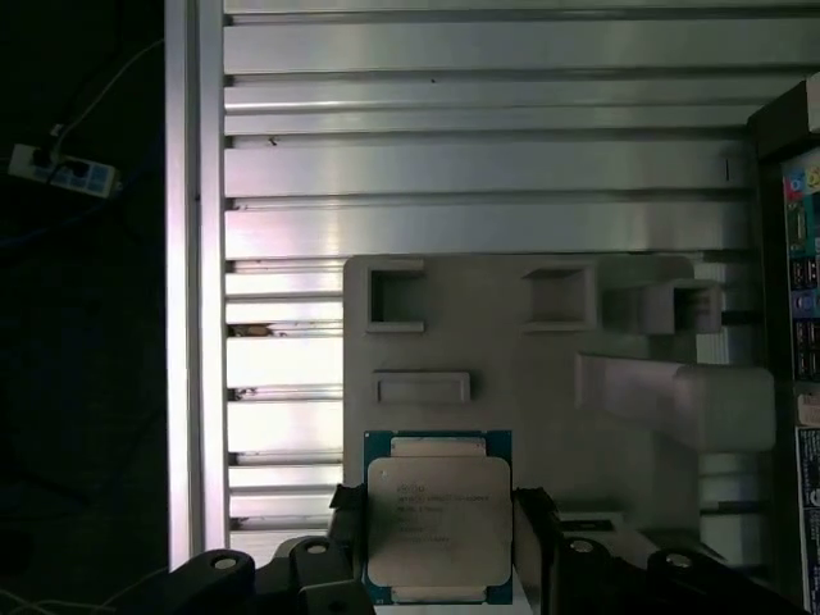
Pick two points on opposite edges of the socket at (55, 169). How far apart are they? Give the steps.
True size: about 24.0 cm
Edges: (11, 158), (116, 184)
Size in the image = sqrt((116 - 11)^2 + (184 - 158)^2) = 108 px
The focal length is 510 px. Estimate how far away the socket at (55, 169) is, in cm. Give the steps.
Depth = focal length * true size / size in the image = 510 * 24.0 / 108 = 113.3 cm
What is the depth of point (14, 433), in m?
1.107
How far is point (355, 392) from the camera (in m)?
0.307
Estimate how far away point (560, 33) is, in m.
0.324
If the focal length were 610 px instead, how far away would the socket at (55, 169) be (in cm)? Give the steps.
Depth = focal length * true size / size in the image = 610 * 24.0 / 108 = 135.6 cm
